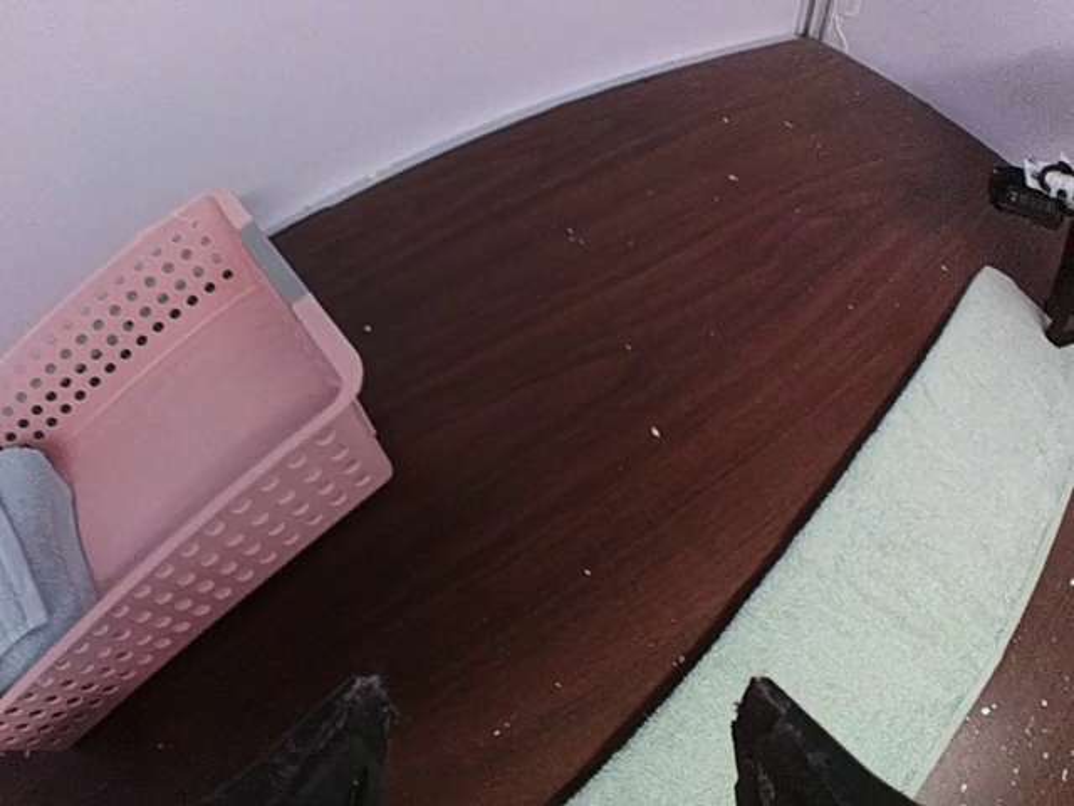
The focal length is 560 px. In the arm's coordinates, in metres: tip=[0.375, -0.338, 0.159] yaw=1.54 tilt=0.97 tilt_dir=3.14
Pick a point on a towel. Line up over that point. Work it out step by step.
Towel: at (890, 608)
Where the gripper would land: (567, 721)
Error right in the picture: about 0.154 m
Error up in the picture: about 0.040 m
Picture right, in the arm's axes = (cos(yaw), sin(yaw)) = (cos(1.54), sin(1.54)) = (0.031, 1.000)
Picture up, in the arm's axes = (-sin(yaw), cos(yaw)) = (-1.000, 0.031)
Move = error right * picture right + error up * picture up = 0.154 * (0.031, 1.000) + 0.040 * (-1.000, 0.031) = (-0.035, 0.155) m
New position = tip + move = (0.375, -0.338) + (-0.035, 0.155) = (0.340, -0.183) m
Distance to move = sqrt((-0.035)^2 + 0.155^2) = 0.159 m
Lined up to begin with (within 0.02 m)? 0.159 >= 0.02, so no
